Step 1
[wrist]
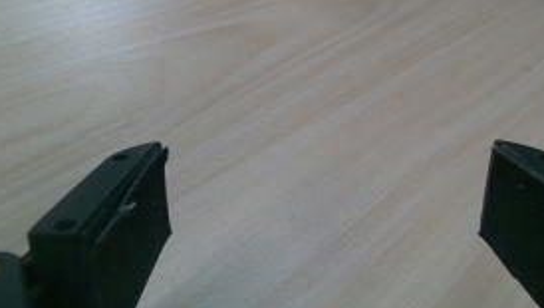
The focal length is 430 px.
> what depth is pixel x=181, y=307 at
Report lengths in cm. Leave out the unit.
13.6
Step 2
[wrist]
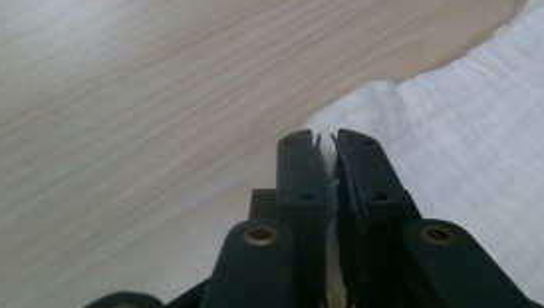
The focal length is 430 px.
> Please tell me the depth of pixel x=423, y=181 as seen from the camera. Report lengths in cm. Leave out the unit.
15.4
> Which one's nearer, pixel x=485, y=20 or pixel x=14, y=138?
pixel x=14, y=138
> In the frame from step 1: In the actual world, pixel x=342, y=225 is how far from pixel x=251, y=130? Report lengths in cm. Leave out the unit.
5.4
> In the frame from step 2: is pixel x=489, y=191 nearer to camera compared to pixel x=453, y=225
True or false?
false
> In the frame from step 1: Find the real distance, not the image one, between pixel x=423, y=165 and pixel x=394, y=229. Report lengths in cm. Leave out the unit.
3.7
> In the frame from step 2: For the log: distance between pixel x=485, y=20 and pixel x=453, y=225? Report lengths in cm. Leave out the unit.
18.8
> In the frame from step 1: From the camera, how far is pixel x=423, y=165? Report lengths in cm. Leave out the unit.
18.5
